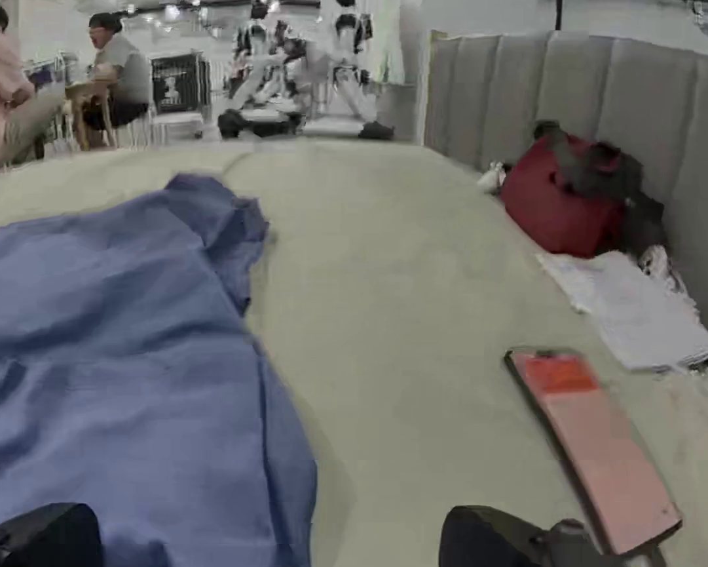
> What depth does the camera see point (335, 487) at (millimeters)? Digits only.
155
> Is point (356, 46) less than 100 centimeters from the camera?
No
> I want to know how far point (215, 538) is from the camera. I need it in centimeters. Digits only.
11.4
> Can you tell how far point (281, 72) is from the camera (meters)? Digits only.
3.269
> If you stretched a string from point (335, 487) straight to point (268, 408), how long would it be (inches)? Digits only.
2.0
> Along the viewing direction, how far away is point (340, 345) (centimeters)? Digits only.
24.3
